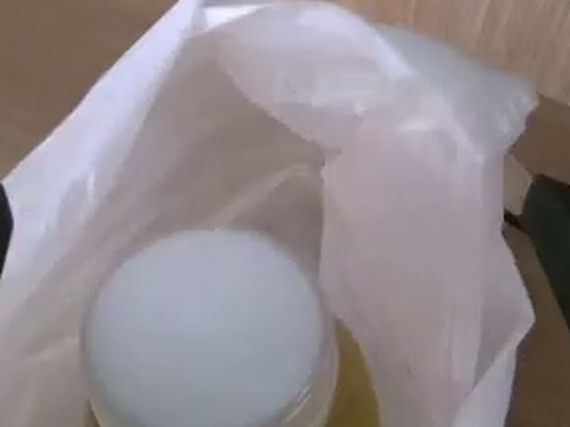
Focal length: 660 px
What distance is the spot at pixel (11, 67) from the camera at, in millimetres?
418
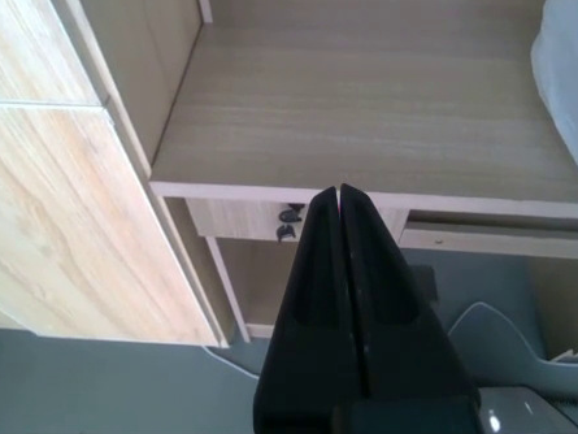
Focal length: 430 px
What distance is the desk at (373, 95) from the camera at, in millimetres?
587
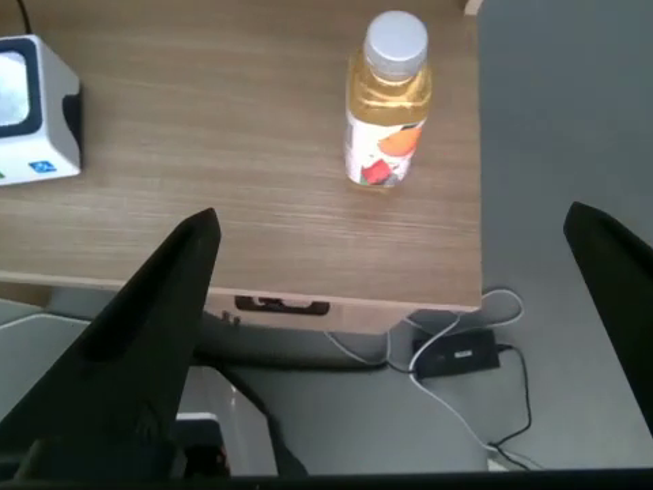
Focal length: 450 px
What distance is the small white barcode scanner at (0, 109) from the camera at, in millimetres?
392
